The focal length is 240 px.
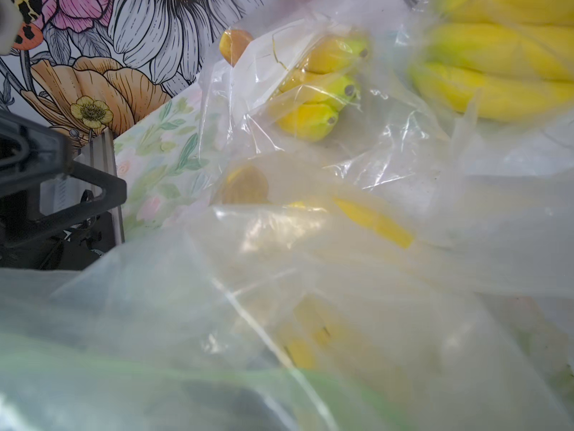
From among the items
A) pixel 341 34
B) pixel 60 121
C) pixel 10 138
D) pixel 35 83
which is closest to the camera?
pixel 10 138

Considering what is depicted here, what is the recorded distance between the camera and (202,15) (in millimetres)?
418

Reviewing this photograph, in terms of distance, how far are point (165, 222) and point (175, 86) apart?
0.297m

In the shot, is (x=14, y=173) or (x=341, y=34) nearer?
(x=14, y=173)

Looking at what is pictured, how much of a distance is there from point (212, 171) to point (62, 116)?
1.083 feet

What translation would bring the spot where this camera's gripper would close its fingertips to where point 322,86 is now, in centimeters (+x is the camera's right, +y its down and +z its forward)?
(4.1, -16.6, 14.2)

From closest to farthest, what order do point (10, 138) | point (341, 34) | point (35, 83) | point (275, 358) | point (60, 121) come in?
point (10, 138) < point (275, 358) < point (341, 34) < point (35, 83) < point (60, 121)

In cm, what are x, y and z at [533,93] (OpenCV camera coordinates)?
(18.9, -8.8, 21.2)

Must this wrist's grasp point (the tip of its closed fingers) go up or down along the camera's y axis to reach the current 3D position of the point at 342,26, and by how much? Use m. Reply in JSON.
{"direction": "up", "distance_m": 0.213}

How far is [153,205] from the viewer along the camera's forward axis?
1.056ft

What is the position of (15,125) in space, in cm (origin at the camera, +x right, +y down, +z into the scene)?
(-11.6, -3.6, 9.3)

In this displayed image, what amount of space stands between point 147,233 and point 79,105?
29.5 centimetres

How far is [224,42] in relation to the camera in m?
0.273

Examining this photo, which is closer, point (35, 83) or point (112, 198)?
point (112, 198)

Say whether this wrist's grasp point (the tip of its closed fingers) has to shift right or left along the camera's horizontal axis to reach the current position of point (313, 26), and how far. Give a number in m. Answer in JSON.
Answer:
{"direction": "right", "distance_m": 0.031}

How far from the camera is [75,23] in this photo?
341 millimetres

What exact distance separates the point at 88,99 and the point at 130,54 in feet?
0.356

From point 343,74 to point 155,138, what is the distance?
0.318m

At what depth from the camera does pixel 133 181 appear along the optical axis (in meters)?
0.357

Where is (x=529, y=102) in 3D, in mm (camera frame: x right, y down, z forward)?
(185, -81, 210)

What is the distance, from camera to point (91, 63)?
1.240 feet

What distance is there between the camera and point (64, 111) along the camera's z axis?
396 mm

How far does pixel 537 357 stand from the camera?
16.9 cm

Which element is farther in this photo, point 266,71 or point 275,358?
point 266,71

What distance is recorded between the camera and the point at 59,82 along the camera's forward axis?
371 mm

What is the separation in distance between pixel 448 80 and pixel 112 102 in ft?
1.684

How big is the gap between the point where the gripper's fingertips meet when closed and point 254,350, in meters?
0.059
